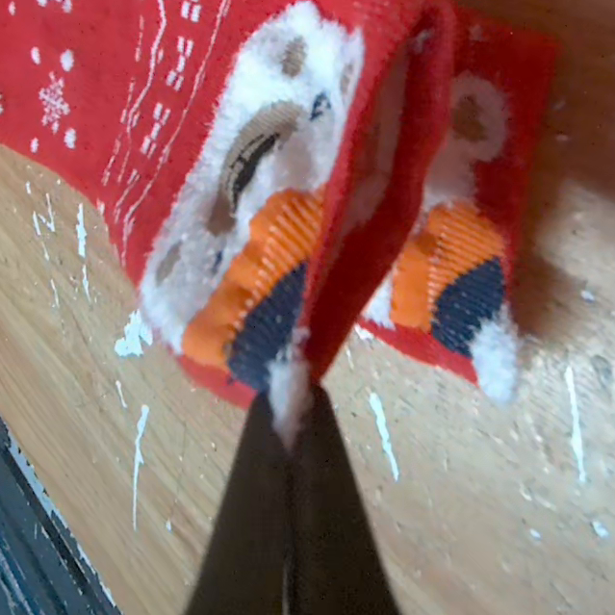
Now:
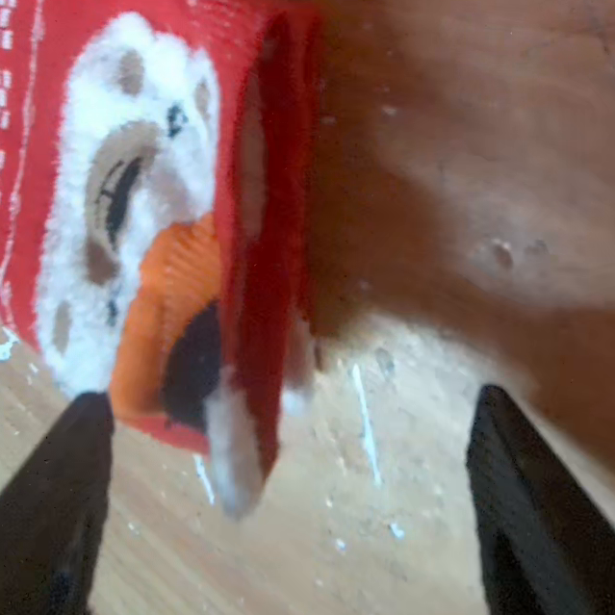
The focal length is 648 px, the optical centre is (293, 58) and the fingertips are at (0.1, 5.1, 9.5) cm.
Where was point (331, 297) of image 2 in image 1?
[548, 302]
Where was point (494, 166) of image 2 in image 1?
out of view
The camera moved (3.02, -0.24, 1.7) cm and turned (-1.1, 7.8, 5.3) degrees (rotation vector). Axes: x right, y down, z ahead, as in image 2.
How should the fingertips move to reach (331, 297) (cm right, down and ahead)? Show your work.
Match in image 1: (548, 302)
Lens distortion: small
With the camera's turn undone = (548, 302) rotated by (1.1, -7.8, -5.3) degrees = (469, 258)
Shift in x = 469 - 331 = 138 px
Pixels from centre = 469 - 293 = 176 px
Depth = (focal length · move right - pixels from centre · move ahead) / shift = (648 · 3.02 - 176 · 1.7) / 138 = (1956.96 - 299.2) / 138 = 1657.76 / 138 = 12.0 cm
Right of the camera ≈ 0.7 cm
Down from the camera ≈ 4.1 cm
From the fingertips = (right, down, depth) - fingertips = (0.7, 4.1, 12.0) - (0.1, 5.1, 9.5) = (0.6, -1.0, 2.5) cm
Would closing now pinch that exact spot? no
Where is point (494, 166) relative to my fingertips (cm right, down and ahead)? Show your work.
Match in image 1: out of view, so can't triangulate
Depth by eye ≈ 10.1 cm
Right of the camera = (x - centre x) · depth / focal length = (494 - 293) · 10.1 / 648 = 3.1 cm
Down from the camera = (y - centre y) · depth / focal length = (166 - 58) · 10.1 / 648 = 1.7 cm
From the fingertips = (right, down, depth) - fingertips = (3.1, 1.7, 10.1) - (0.1, 5.1, 9.5) = (3.0, -3.4, 0.6) cm
Would closing now pinch that exact spot? no
